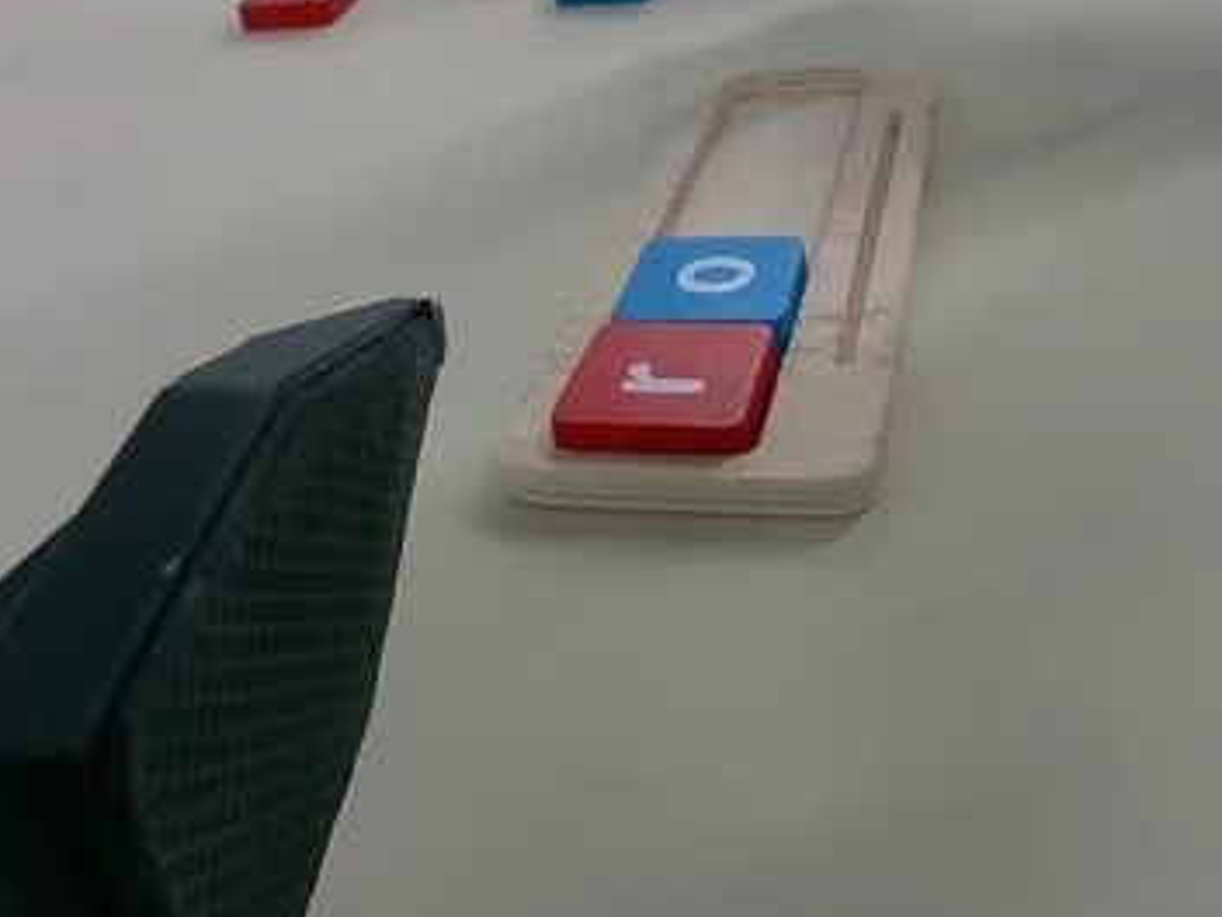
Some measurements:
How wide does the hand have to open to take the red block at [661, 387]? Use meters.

approx. 0.031 m

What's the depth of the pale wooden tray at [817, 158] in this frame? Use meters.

approx. 0.285 m

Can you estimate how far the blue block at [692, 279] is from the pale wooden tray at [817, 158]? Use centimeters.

approx. 6.8 cm

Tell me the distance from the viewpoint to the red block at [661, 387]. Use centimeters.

approx. 20.1 cm

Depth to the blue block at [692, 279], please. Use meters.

approx. 0.226 m

